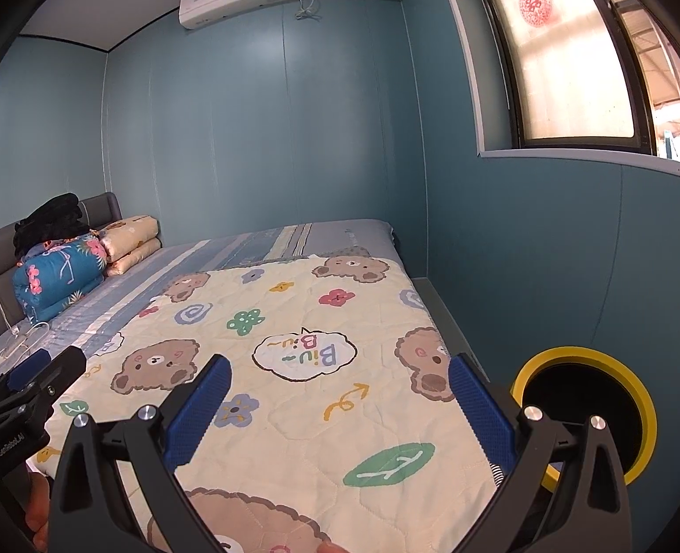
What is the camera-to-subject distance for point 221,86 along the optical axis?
146.2cm

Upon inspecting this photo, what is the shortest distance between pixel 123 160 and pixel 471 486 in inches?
109.89

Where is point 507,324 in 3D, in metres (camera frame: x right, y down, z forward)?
(0.587, 0.169, 0.810)

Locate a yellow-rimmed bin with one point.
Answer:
(581,388)

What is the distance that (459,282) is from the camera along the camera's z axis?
1.278 m

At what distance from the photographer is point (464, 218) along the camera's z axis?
115.3 cm

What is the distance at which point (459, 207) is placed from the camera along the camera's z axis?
118.9 cm

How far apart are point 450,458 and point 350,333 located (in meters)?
0.313

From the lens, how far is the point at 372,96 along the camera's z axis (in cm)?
148.7

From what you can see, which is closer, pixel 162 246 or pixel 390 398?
pixel 390 398

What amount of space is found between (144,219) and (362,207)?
5.522ft

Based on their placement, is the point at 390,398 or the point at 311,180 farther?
the point at 311,180

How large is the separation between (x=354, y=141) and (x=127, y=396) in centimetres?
174.8

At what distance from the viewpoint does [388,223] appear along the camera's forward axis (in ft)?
5.859

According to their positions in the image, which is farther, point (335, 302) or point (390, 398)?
point (335, 302)

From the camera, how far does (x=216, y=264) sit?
1.228 metres

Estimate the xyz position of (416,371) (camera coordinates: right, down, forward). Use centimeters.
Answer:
(11.8, 14.7, 39.0)

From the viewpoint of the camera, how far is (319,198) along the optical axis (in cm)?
176.3
